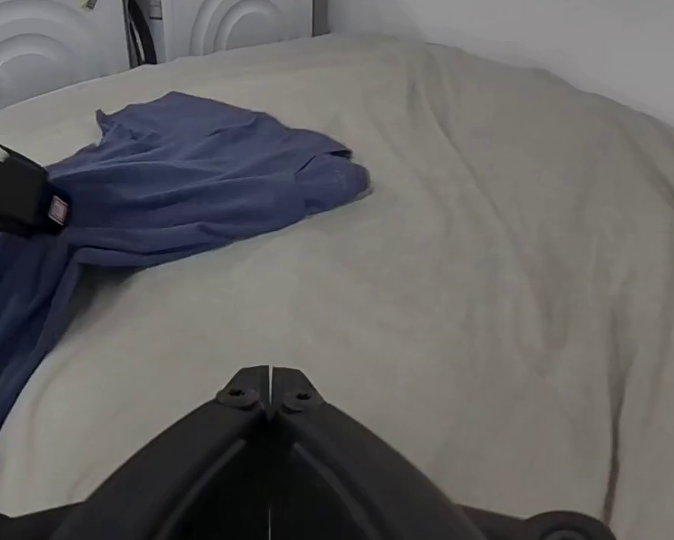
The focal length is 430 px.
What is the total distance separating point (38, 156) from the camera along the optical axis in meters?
0.441

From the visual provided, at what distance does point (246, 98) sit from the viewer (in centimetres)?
60.6

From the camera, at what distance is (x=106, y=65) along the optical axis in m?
0.801

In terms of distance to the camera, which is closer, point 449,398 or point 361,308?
point 449,398

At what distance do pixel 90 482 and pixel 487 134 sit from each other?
56.8 cm

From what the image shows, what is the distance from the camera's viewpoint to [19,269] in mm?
250

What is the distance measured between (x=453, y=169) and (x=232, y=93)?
38.4 centimetres

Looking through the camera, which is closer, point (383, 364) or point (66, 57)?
point (383, 364)

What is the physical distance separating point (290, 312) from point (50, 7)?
861 millimetres

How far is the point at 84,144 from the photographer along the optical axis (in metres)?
0.468

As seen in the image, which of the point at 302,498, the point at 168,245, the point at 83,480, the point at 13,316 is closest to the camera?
the point at 302,498

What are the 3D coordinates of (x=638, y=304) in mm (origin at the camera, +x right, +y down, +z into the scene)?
(246, 40, 301)

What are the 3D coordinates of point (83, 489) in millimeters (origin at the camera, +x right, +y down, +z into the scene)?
(-125, 124, 184)

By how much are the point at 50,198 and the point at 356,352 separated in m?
0.239

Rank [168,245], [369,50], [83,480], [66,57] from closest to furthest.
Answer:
1. [83,480]
2. [168,245]
3. [66,57]
4. [369,50]

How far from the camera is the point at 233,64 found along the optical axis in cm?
77.8

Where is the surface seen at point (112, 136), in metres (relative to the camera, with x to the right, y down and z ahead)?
(-0.279, -0.159, 0.462)

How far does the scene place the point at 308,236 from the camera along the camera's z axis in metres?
0.354

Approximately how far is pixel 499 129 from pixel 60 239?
21.69 inches

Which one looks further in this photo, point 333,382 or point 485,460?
point 333,382

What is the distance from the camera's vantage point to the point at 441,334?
0.282 m

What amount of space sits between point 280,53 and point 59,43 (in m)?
0.505

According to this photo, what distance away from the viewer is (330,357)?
0.869 feet
